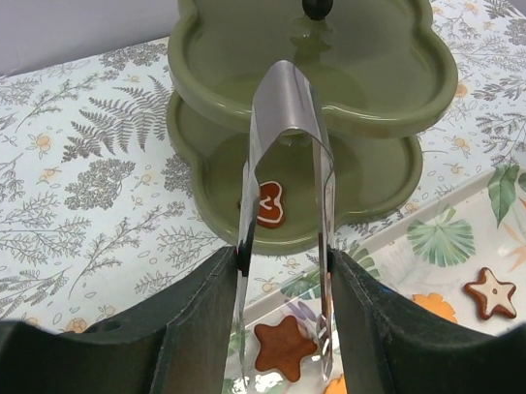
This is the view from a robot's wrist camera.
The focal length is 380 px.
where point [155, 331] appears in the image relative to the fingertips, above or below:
below
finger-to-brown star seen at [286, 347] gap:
17.6cm
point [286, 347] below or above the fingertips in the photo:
below
